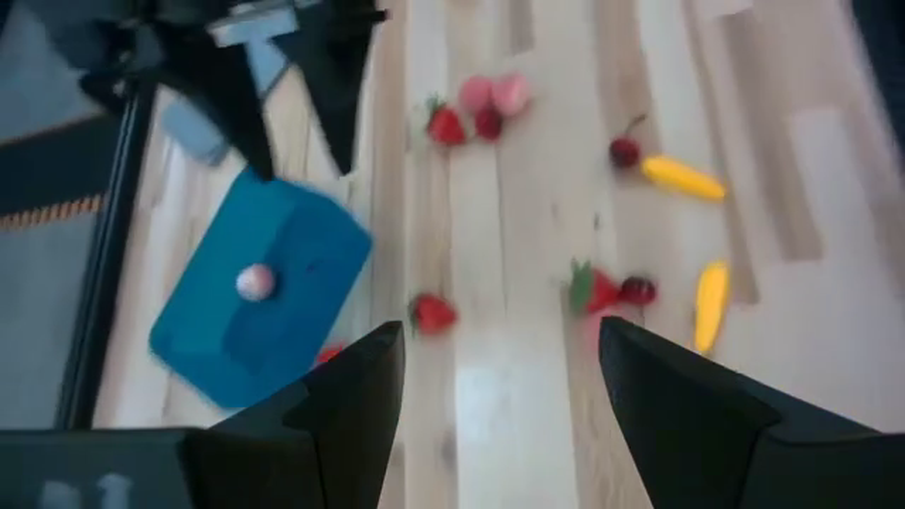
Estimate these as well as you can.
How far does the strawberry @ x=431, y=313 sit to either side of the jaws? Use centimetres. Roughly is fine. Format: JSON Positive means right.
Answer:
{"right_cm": -3}
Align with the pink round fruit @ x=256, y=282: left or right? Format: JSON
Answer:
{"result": "left"}
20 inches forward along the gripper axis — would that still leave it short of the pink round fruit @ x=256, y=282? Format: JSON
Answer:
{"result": false}
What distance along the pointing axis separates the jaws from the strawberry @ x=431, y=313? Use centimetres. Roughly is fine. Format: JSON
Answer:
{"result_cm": 23}
